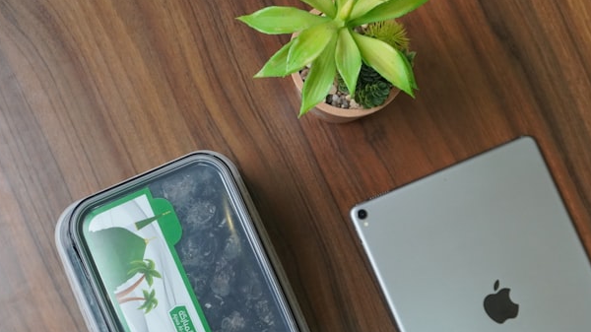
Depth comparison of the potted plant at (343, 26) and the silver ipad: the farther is the silver ipad.
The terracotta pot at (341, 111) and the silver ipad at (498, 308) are 20.9 centimeters apart.
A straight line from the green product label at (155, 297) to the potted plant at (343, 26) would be 25.2 centimeters long.
